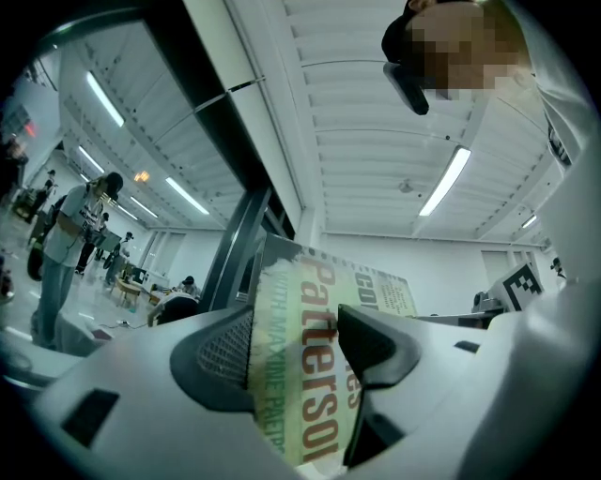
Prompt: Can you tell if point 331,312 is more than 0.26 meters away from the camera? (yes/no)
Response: No.

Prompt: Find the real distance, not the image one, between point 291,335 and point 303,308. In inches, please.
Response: Approx. 0.8 inches.

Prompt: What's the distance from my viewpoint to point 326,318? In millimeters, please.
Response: Approx. 101 millimeters.

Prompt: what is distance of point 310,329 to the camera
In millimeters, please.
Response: Approx. 95 millimeters.

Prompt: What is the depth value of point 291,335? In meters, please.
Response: Approx. 0.088 meters.

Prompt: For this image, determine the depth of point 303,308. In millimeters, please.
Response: Approx. 99 millimeters.

